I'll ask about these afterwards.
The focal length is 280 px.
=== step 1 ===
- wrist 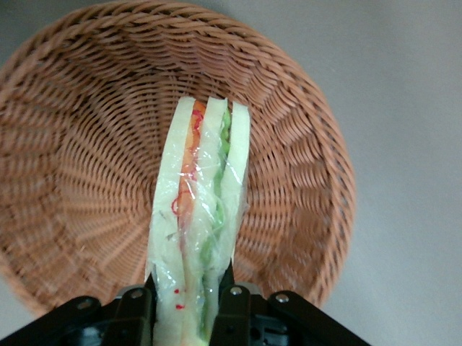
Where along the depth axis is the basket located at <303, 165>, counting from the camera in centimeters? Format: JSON {"value_cm": 21.9}
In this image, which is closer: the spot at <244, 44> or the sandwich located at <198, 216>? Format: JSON {"value": "sandwich located at <198, 216>"}
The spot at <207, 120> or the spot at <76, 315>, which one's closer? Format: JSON {"value": "spot at <76, 315>"}
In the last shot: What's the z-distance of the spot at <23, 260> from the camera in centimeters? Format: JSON {"value_cm": 24.0}
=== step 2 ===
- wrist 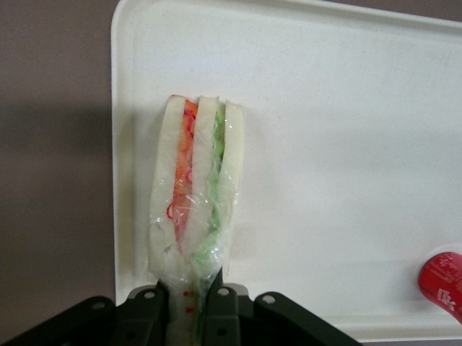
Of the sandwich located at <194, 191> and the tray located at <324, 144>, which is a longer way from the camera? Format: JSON {"value": "tray"}
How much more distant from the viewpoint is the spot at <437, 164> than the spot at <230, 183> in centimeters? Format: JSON {"value_cm": 8.7}
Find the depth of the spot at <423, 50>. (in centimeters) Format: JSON {"value_cm": 20.3}
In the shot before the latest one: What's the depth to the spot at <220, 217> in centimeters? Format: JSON {"value_cm": 13.8}
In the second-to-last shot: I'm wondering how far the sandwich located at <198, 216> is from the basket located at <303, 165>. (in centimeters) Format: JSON {"value_cm": 11.3}
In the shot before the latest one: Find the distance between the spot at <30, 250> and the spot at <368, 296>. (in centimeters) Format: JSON {"value_cm": 31.8}
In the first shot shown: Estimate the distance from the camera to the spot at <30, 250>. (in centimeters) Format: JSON {"value_cm": 24.4}
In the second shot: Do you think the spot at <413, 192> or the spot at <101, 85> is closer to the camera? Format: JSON {"value": "spot at <101, 85>"}
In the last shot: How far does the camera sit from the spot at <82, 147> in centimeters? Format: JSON {"value_cm": 19.3}
